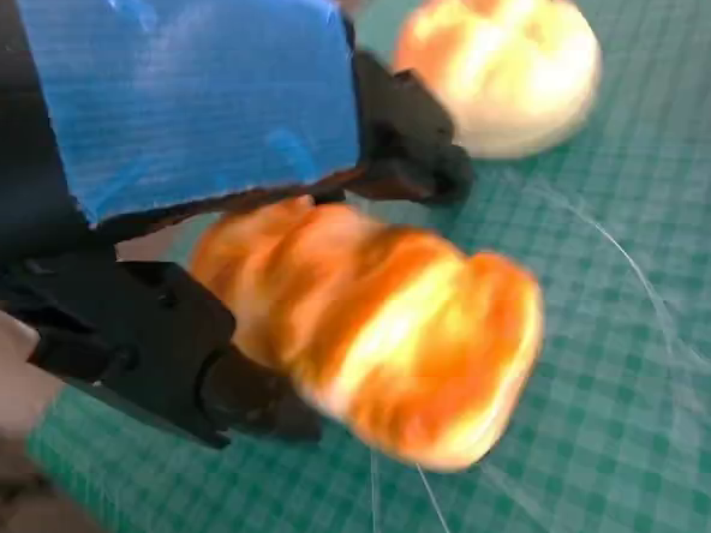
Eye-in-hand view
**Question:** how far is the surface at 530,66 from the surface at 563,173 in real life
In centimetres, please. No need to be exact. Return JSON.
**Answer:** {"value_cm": 4}

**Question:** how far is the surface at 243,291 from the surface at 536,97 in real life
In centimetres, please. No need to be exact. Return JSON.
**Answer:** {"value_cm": 12}

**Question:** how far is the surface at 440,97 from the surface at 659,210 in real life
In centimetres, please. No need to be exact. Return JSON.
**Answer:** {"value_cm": 8}

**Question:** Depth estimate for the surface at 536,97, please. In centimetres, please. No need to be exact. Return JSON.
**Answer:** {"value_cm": 16}

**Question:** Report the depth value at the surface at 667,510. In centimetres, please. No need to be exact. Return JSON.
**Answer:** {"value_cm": 11}

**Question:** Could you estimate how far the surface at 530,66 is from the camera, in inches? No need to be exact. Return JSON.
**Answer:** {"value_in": 6}

